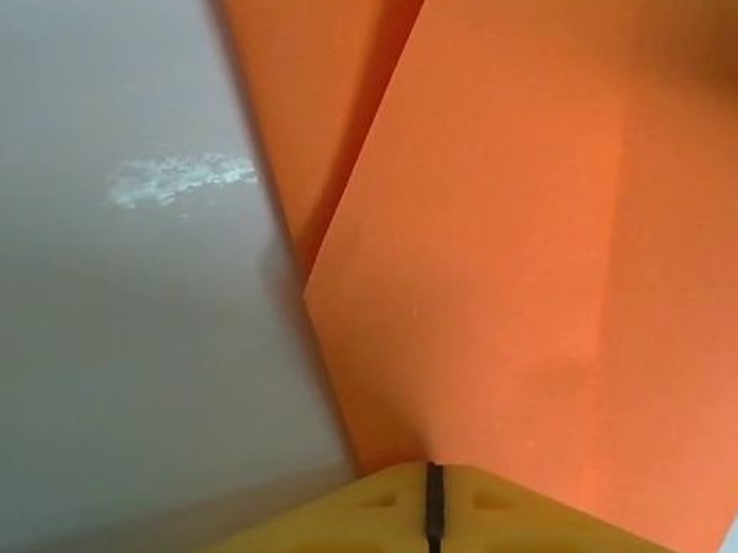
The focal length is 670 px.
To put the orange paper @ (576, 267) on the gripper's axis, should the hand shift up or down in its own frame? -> The gripper should go up.
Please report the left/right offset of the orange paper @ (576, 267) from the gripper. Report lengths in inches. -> 0.8 in to the right.
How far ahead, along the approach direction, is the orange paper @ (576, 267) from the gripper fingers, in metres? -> 0.022 m along the approach axis.
